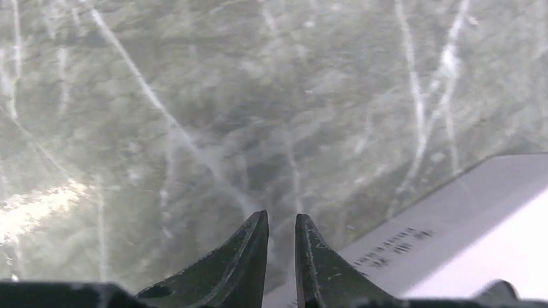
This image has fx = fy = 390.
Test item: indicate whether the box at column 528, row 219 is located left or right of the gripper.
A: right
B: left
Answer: A: right
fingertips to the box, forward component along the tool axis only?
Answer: 8 millimetres
